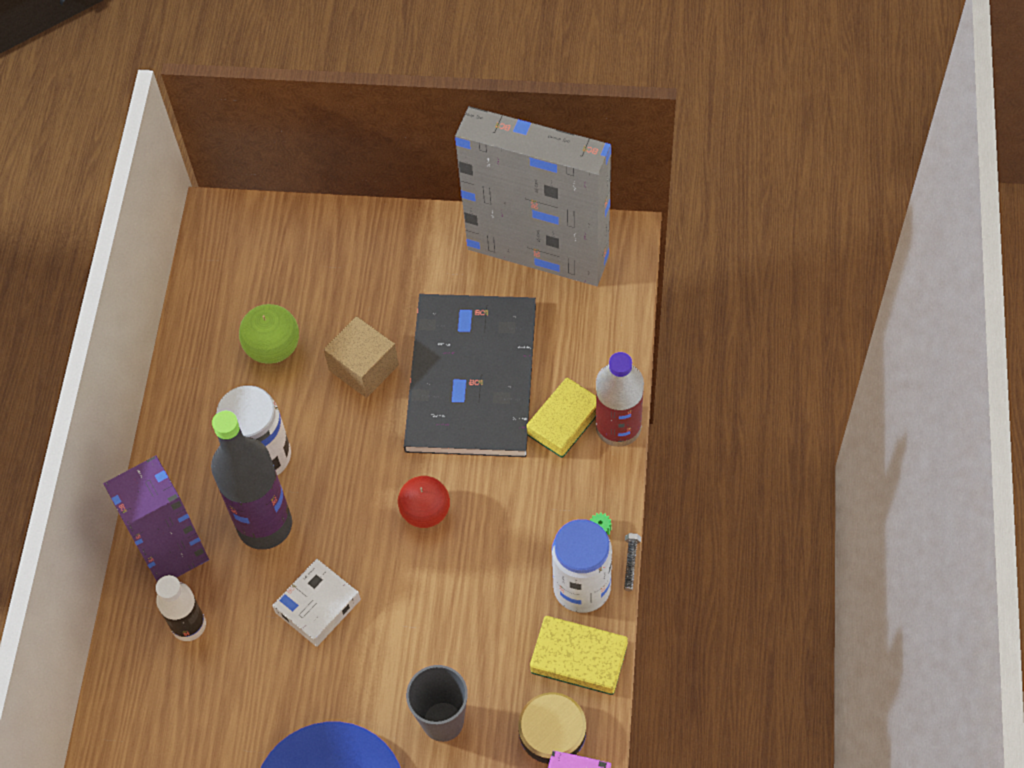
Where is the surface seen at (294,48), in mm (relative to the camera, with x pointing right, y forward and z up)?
(-473, 3858, 729)

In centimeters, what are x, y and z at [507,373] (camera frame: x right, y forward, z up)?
(-0.6, 248.3, 1.5)

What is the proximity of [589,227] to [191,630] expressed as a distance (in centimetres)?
76.0

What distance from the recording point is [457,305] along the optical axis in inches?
99.97

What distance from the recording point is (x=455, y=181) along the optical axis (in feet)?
8.983

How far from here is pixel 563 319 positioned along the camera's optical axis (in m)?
2.544

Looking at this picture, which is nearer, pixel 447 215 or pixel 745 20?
pixel 447 215

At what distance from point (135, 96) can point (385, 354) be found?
492 mm

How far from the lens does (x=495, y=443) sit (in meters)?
2.431

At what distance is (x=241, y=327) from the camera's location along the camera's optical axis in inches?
97.86

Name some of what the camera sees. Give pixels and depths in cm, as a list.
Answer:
- bottle [619, 401]: 233.0 cm

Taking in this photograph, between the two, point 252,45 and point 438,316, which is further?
point 252,45

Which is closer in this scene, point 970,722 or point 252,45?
point 970,722

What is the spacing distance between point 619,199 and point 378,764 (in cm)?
97.6

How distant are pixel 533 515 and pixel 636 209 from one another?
60.0 centimetres

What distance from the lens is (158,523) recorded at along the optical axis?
2233 millimetres

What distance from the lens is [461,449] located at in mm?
2436

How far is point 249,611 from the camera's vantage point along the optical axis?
2347 millimetres
